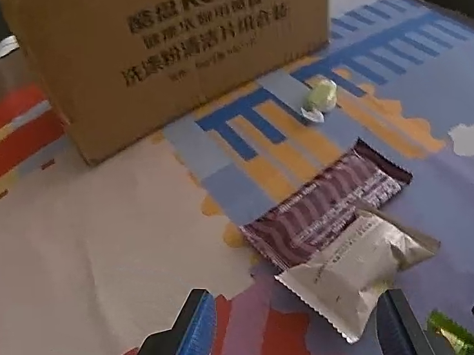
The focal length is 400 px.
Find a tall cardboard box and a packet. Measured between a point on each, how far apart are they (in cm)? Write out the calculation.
Tall cardboard box: at (137, 17), depth ~ 21.4 cm
Packet: at (345, 278), depth ~ 17.0 cm
Offset across the image ~ 19.0 cm
Depth offset = 21.4 - 17.0 = 4.4 cm
Total distance = sqrt(offset across the image**2 + depth offset**2) = sqrt(19.0**2 + 4.4**2) = 19.5 cm
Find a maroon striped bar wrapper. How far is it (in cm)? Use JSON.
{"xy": [313, 217], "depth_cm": 21.2}
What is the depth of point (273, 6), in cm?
27.1
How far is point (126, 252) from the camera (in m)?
0.218
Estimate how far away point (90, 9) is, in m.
0.191
